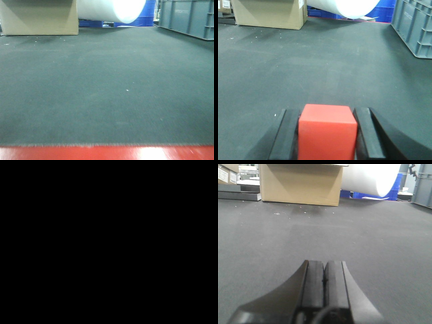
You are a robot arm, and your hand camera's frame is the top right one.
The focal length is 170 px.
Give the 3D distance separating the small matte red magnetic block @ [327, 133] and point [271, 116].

403 mm

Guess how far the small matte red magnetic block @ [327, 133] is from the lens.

93 mm

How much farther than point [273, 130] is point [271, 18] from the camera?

991 mm

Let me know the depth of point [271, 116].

458 mm

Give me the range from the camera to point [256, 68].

682 mm

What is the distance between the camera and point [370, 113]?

101 mm

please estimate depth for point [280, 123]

92 mm

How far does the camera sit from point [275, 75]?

633 mm

